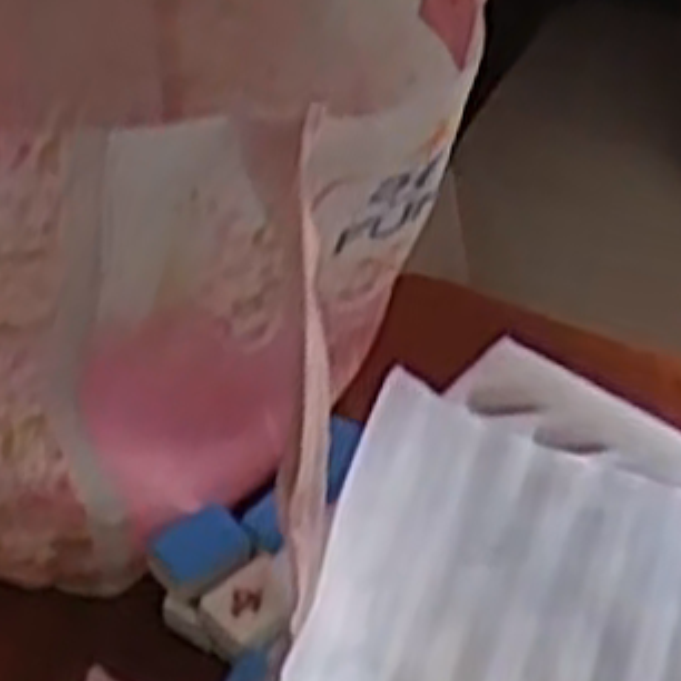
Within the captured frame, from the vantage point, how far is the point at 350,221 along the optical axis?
26.90 inches

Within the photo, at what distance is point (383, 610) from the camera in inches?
28.51

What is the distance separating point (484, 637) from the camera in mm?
733

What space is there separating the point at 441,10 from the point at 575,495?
27.0cm

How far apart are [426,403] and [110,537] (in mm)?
161

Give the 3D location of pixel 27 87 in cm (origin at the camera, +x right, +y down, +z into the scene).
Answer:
(-15.3, -12.3, 79.2)

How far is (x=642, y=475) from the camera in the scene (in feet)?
2.634

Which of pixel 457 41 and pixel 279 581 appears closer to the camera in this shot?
pixel 457 41

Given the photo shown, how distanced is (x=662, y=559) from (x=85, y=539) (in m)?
0.269

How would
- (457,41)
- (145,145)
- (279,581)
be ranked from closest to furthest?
(145,145) → (457,41) → (279,581)

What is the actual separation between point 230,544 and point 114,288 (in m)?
0.176

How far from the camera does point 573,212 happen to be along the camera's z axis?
1898 millimetres

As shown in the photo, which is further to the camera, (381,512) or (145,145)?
(381,512)

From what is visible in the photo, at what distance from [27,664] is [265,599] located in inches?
4.82

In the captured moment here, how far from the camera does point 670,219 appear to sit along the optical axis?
1899 mm

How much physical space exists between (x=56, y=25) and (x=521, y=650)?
1.173 feet

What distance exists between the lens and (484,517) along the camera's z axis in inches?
30.46

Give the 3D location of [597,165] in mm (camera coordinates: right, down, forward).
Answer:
(293, -199, 1846)

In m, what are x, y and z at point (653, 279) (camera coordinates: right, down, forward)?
(0.381, -0.075, 1.985)

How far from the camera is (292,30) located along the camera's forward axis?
0.736 metres

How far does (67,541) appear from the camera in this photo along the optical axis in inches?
30.15

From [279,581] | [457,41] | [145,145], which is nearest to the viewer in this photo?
[145,145]
